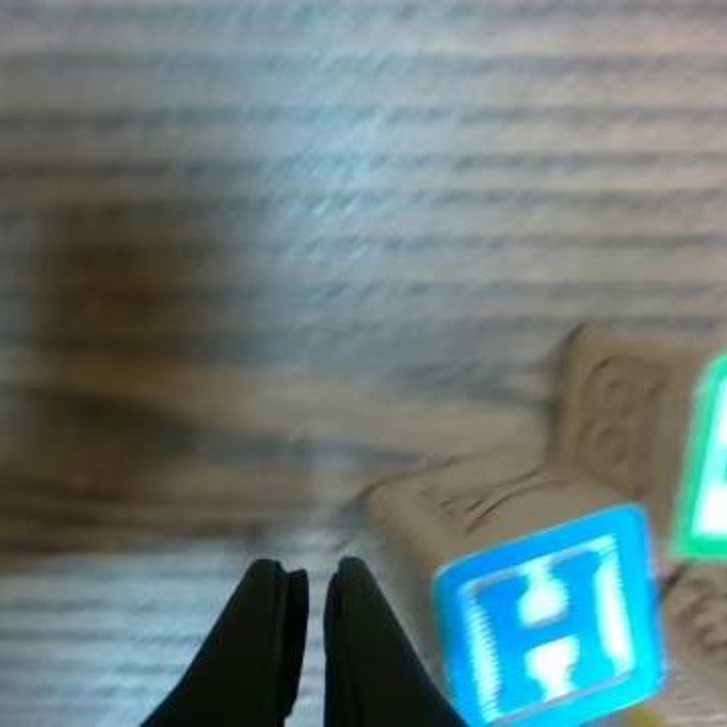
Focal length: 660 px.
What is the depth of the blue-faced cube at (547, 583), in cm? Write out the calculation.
True span ≈ 3.1 cm
Opposite edges: (431, 619), (649, 552)
Span in the image = √((649 − 431)² + (619 − 552)²) = 228 px
Distance = focal length × true span ÷ span in the image = 660 × 3.1 ÷ 228 = 9.0 cm
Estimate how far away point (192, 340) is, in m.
0.103
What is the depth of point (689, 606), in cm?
12.0
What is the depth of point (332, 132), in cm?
10.2
